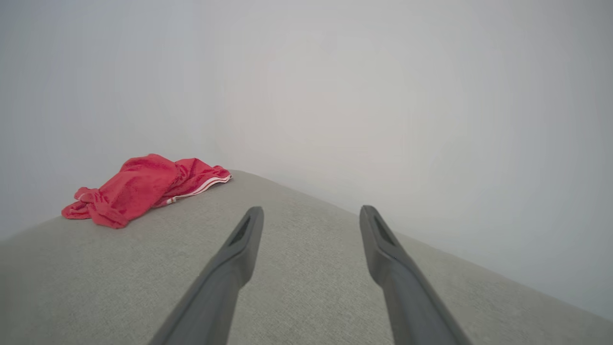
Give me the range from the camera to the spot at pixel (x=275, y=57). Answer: 64 centimeters
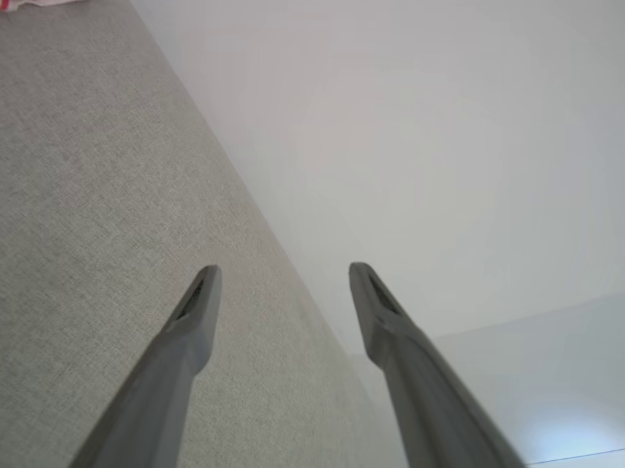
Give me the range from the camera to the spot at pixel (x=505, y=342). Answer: 86 centimeters
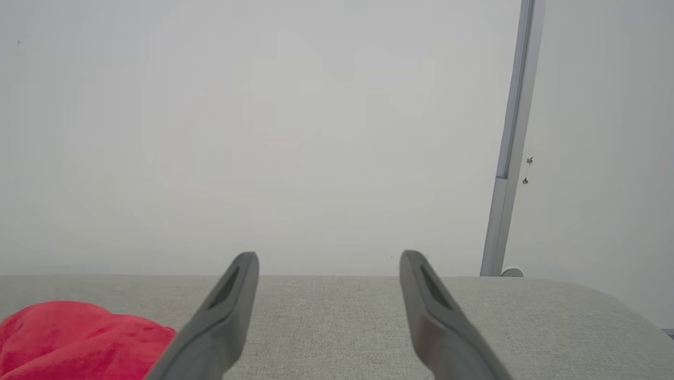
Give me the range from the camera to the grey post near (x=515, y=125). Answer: 63 centimeters
